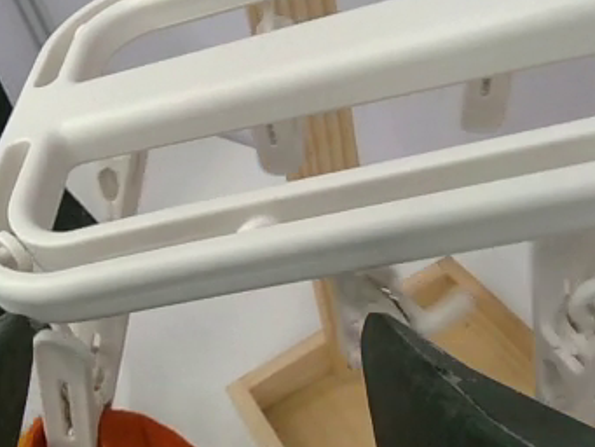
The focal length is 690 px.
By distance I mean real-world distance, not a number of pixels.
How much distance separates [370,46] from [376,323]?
0.205 feet

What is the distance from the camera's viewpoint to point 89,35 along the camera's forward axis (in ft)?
0.65

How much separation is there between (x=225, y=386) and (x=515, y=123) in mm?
353

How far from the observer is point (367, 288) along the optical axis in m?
0.16

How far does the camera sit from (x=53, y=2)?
922mm

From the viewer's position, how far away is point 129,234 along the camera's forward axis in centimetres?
14.3

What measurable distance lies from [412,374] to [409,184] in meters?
0.04

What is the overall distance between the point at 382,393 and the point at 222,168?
738 mm

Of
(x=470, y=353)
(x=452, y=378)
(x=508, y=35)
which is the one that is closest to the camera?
(x=452, y=378)

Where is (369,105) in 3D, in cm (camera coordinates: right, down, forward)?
(7.2, -12.1, 72.3)

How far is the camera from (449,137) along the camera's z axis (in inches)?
26.99

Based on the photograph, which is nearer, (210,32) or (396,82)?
(396,82)

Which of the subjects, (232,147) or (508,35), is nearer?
(508,35)

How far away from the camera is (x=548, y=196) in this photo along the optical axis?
0.13 m

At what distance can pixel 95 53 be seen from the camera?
0.645ft

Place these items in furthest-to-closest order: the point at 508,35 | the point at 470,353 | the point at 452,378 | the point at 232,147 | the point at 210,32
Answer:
the point at 232,147
the point at 210,32
the point at 470,353
the point at 508,35
the point at 452,378

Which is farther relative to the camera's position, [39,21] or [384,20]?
[39,21]

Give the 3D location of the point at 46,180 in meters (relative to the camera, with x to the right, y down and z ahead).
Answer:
(-0.062, -0.011, 0.162)

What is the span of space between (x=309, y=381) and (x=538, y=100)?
309 mm

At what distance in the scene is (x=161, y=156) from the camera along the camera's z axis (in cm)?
89.4

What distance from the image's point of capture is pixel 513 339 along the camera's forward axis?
0.58 meters

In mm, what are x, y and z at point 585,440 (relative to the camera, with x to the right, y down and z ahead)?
(35, 26, 87)

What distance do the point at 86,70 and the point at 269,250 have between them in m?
0.10
